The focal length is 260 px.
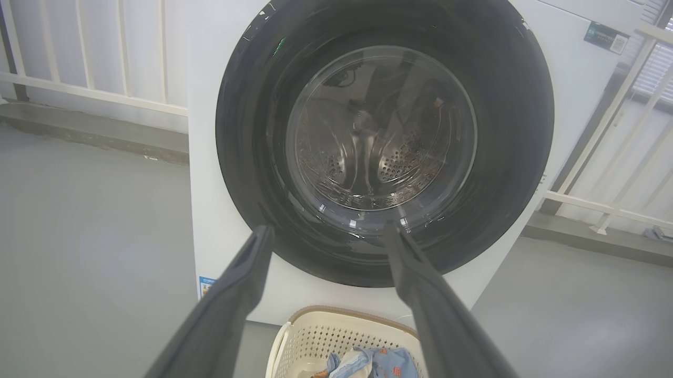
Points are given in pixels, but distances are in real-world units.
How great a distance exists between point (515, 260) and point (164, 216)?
4.710ft

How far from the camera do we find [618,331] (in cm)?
84.2

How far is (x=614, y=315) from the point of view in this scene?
91.9cm

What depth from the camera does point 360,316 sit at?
0.542 m

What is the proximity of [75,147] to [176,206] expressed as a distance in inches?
29.77

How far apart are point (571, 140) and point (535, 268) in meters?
0.947

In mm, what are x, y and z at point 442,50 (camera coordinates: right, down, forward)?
(140, -199, 333)

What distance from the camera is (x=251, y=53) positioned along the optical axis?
327 mm

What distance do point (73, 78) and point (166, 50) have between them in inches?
21.75

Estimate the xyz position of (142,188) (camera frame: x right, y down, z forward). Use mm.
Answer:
(-782, -55, 1032)

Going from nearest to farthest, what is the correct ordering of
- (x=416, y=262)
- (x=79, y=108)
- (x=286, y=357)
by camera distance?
(x=416, y=262)
(x=286, y=357)
(x=79, y=108)

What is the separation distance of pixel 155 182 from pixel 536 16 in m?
1.302

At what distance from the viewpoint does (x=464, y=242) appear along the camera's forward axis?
44.1 cm

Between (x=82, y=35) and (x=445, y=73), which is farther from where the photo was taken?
(x=82, y=35)

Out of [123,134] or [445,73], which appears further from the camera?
[123,134]

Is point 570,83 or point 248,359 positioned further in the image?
point 248,359

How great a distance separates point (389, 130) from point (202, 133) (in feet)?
0.986

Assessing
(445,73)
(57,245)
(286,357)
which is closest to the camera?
(445,73)

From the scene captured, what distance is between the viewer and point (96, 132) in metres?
1.247

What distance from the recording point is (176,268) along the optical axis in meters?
0.722

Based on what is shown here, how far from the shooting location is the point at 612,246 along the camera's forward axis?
4.319ft

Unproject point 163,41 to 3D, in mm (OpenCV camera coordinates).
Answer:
(-784, -735, 1138)

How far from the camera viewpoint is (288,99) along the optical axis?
1.240 ft
